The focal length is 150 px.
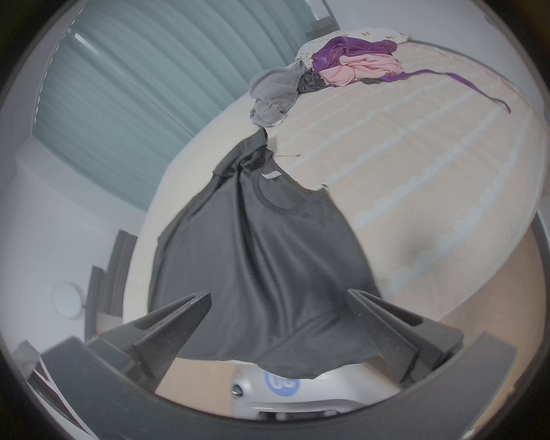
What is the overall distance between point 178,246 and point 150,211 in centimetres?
78.6

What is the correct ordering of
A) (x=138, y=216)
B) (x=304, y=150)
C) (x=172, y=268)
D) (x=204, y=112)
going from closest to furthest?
(x=304, y=150) < (x=172, y=268) < (x=204, y=112) < (x=138, y=216)

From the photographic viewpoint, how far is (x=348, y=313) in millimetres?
119

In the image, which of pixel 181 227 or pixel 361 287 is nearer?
pixel 361 287

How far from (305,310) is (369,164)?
0.675 feet

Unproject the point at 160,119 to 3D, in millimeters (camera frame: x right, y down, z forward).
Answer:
(-1182, -1042, 1106)

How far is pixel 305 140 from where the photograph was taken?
0.893ft

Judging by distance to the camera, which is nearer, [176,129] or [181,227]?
[181,227]

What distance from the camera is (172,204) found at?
0.558 metres

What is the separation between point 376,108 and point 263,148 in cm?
24.3

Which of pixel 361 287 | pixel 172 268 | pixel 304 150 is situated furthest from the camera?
pixel 172 268

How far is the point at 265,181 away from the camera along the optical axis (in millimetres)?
276

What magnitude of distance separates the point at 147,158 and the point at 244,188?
197.3 centimetres

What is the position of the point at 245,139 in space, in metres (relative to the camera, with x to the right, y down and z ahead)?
(-0.062, -0.175, 0.294)

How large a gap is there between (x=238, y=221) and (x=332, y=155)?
0.638 feet

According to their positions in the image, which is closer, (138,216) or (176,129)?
(176,129)

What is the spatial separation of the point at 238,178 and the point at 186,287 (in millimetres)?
266

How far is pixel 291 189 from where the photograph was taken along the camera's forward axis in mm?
230

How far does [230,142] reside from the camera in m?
0.480

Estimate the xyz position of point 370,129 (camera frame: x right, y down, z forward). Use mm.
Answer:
(162, -153, 200)

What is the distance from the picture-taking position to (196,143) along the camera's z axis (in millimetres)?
875

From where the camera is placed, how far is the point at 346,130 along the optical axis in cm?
22.8

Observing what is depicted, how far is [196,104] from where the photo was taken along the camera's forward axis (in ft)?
3.664
